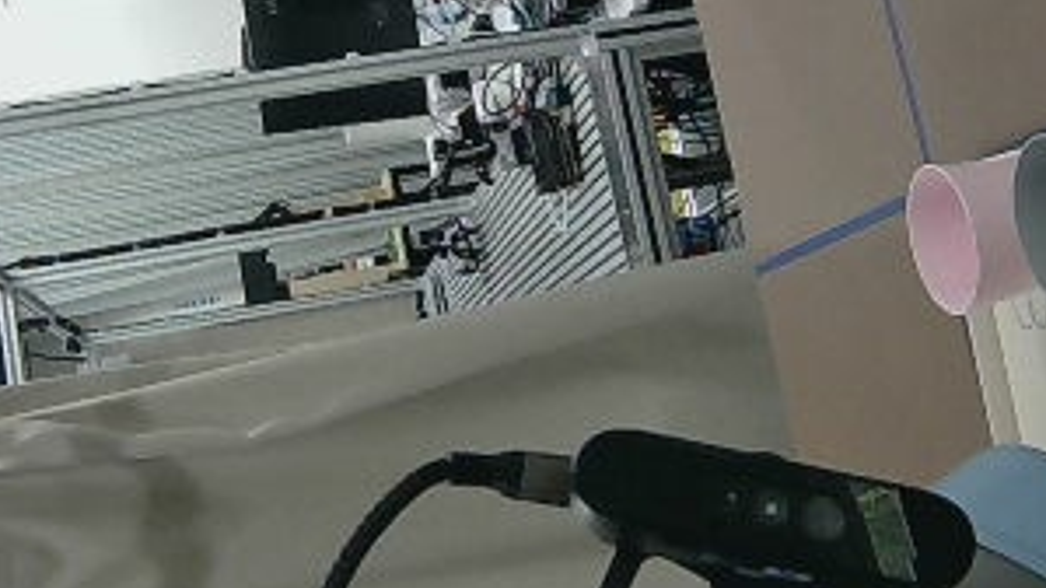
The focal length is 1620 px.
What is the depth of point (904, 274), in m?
1.081
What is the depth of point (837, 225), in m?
1.192
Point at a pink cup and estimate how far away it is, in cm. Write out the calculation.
Position in the image: (967, 246)
Edge pixels: (958, 166), (977, 305)
Apparent span = √((977 − 958)² + (305 − 166)²) = 140 px
Actual span ≈ 6.8 cm
Distance from the camera = focal length × actual span ÷ apparent span = 1620 × 6.8 ÷ 140 = 78.7 cm
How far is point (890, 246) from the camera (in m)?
1.100
